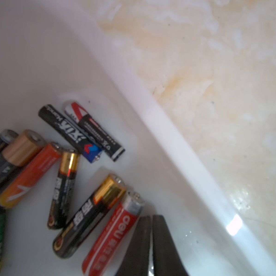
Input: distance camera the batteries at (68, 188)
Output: 4 in
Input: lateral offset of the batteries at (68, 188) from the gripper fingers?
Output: 2 in to the left
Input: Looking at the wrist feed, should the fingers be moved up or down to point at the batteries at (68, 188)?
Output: Up
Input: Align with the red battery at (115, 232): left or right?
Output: Left
